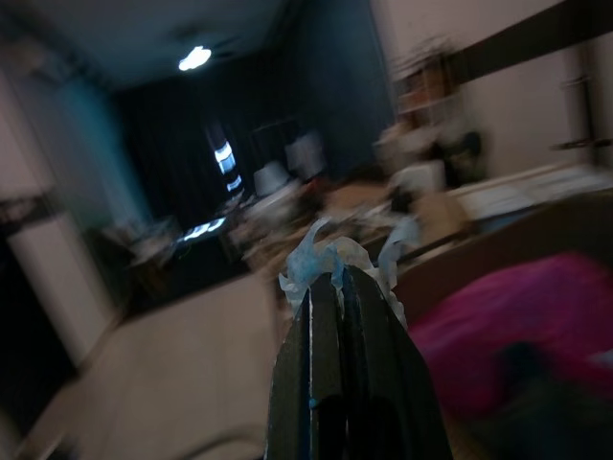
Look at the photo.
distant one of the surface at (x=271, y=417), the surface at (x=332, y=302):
surface at (x=332, y=302)
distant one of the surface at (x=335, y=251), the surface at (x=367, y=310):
surface at (x=335, y=251)
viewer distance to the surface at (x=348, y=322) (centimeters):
8.7
